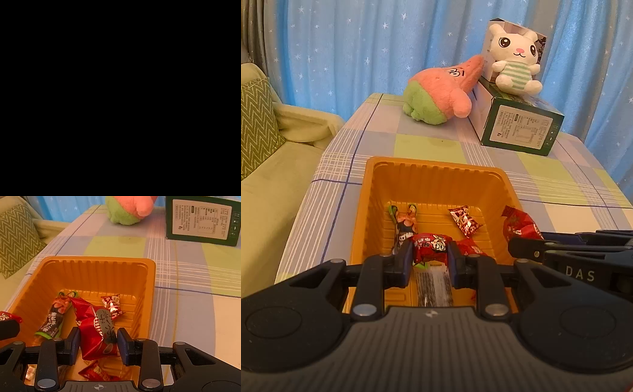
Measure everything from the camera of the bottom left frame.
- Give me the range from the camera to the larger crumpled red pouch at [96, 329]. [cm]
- 14cm
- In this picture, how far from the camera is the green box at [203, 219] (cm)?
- 38cm
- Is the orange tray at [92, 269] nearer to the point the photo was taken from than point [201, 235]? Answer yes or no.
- Yes
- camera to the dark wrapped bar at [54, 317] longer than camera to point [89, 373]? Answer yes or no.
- Yes
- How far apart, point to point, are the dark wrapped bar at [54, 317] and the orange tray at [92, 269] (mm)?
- 109mm
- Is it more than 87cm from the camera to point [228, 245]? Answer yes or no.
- No
